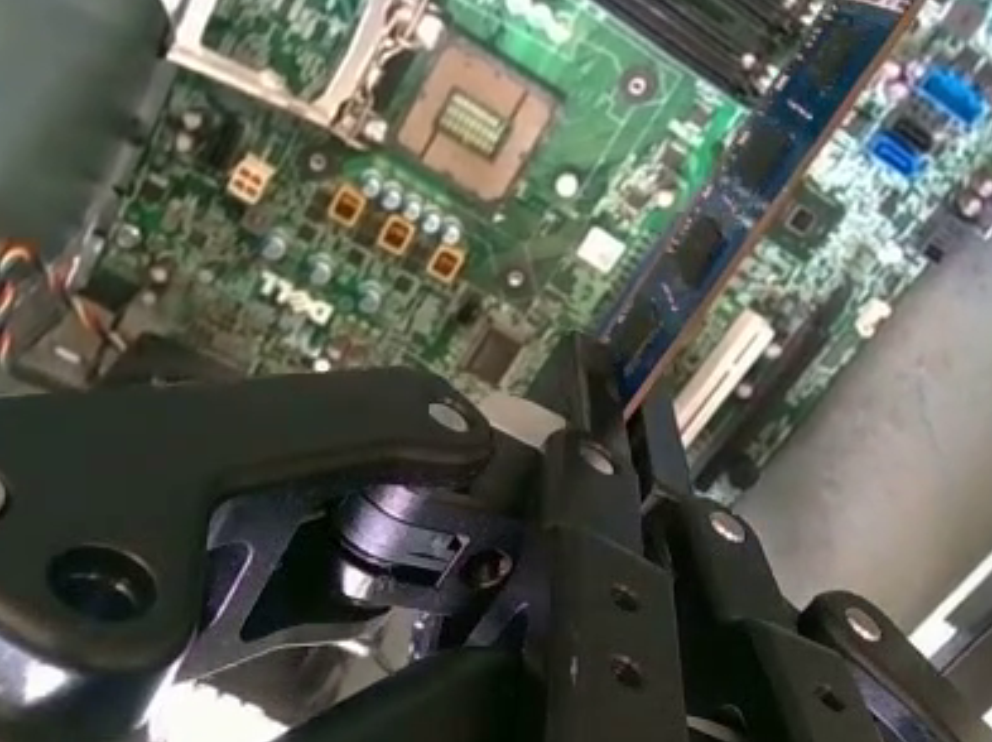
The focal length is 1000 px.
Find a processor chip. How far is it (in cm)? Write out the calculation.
Location: (478, 119)
Edge pixels: (422, 87), (531, 155)
Size in the image = sqrt((531 - 422)^2 + (155 - 87)^2) = 128 px
Actual size ≈ 4.0 cm
Depth = focal length * actual size / size in the image = 1000 * 4.0 / 128 = 31.2 cm
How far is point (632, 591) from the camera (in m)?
0.094
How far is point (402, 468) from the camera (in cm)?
10.3
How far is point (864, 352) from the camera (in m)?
0.361
